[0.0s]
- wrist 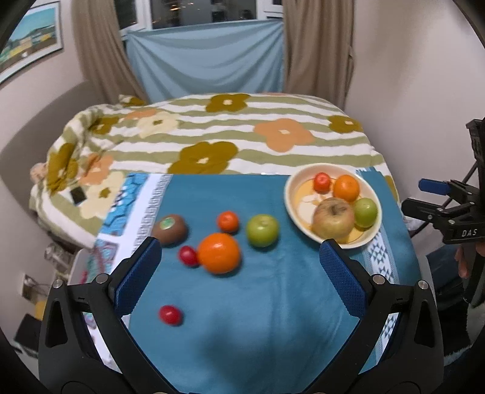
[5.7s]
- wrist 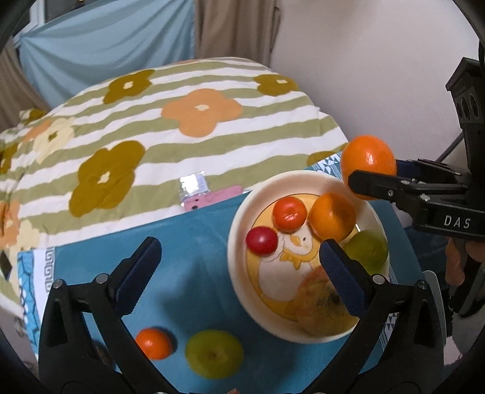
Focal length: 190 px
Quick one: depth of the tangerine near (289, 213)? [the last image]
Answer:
Around 191 millimeters
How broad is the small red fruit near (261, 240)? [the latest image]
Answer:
Around 32 millimeters
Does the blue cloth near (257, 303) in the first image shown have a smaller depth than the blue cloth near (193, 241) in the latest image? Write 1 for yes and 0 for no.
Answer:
0
